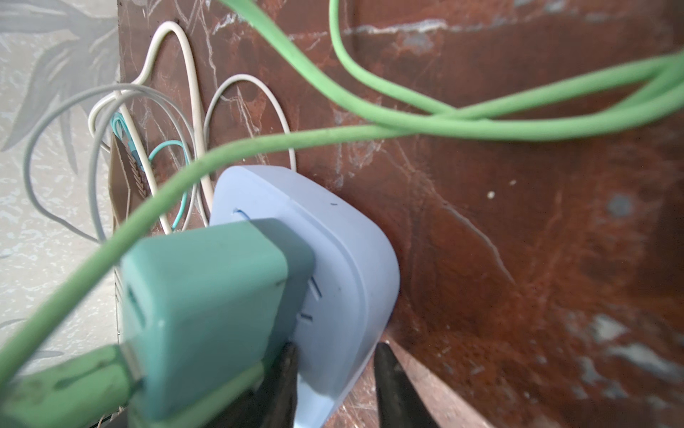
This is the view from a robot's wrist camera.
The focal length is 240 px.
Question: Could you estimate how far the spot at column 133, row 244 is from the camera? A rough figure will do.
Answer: It's 6 cm away.

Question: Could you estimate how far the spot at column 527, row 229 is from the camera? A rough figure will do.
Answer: It's 7 cm away.

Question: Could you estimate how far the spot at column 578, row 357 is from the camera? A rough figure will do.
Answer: It's 7 cm away.

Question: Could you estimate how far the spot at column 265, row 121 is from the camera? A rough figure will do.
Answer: It's 14 cm away.

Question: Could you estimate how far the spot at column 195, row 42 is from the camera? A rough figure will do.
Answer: It's 18 cm away.

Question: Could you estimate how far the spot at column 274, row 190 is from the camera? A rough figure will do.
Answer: It's 9 cm away.

